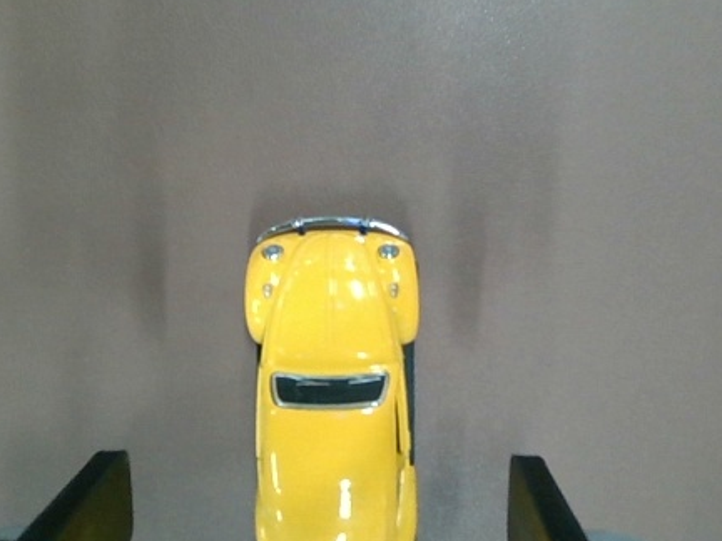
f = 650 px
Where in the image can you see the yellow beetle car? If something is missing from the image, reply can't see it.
[331, 408]

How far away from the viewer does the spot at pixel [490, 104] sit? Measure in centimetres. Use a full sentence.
By my estimate, the spot at pixel [490, 104] is 17.9 cm from the camera.

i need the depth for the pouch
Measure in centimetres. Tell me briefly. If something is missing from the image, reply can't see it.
can't see it

